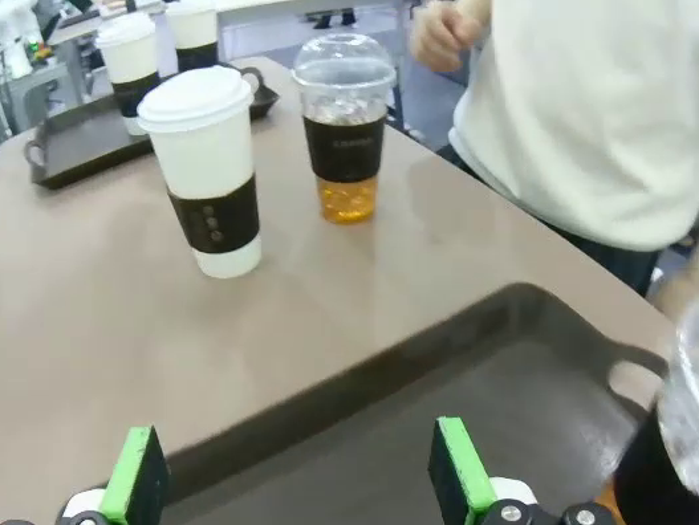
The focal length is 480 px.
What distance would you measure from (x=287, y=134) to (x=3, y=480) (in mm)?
538

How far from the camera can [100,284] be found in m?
0.42

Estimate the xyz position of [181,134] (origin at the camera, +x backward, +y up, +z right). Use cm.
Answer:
(-32.0, 9.2, -11.9)

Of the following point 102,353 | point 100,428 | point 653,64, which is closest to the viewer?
point 100,428

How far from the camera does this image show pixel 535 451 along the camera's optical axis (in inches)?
10.97

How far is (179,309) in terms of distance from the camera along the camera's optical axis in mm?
392

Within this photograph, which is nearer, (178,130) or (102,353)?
(178,130)

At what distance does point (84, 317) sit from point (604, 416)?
43.4cm

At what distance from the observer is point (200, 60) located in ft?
2.42

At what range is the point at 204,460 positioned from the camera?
10.48 inches

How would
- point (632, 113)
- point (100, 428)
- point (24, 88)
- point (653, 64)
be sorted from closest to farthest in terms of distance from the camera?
point (100, 428) → point (653, 64) → point (632, 113) → point (24, 88)

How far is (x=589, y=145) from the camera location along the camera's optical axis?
0.50 m

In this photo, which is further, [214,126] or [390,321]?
[390,321]

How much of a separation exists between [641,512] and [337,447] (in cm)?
18.6

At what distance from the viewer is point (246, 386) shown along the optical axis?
33.1 centimetres

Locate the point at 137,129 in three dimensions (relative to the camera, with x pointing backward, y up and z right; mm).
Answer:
(-669, 207, -323)

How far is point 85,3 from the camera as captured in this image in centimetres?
52.5

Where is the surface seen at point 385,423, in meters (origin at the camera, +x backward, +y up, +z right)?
(-0.303, -0.105, 0.024)

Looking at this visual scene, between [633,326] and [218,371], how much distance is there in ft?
1.12

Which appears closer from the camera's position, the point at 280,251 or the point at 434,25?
the point at 280,251

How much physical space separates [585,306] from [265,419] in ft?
0.91

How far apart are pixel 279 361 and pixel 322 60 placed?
24.6 centimetres

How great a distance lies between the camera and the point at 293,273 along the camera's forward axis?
0.42 metres
